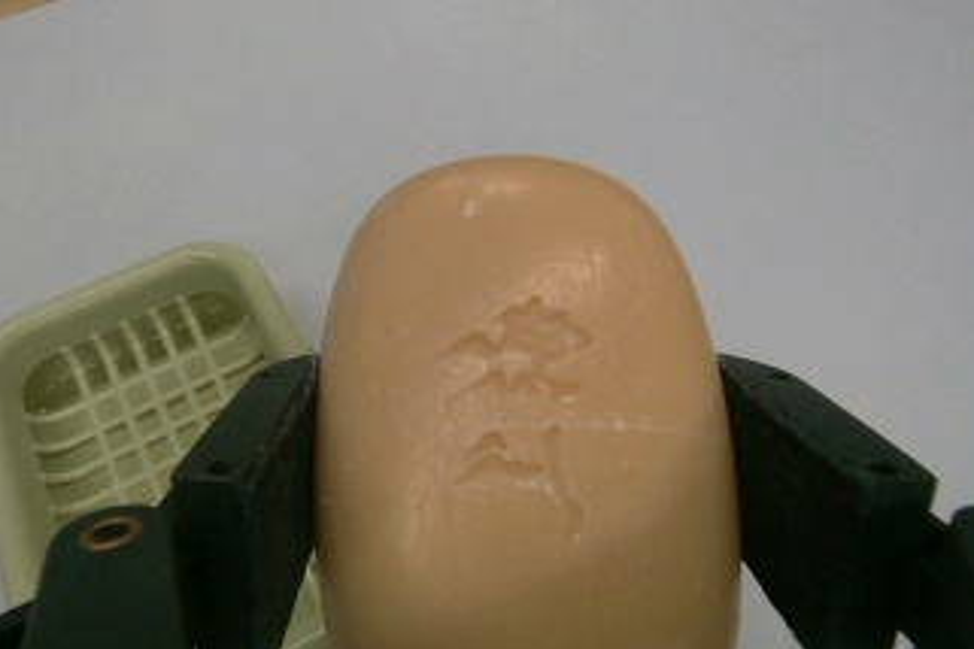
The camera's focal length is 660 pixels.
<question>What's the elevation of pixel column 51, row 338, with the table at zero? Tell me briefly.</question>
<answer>It's 0.027 meters up.</answer>
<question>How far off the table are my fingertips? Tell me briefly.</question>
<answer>I'd estimate 0.082 meters.</answer>
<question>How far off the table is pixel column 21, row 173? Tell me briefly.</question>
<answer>It's 0.000 meters up.</answer>
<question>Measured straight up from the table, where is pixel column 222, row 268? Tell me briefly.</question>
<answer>Its height is 0.030 meters.</answer>
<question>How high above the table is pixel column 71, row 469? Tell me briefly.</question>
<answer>It's 0.016 meters up.</answer>
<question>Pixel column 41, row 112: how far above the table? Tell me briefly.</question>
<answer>Its height is 0.000 meters.</answer>
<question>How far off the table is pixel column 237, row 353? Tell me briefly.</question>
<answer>It's 0.016 meters up.</answer>
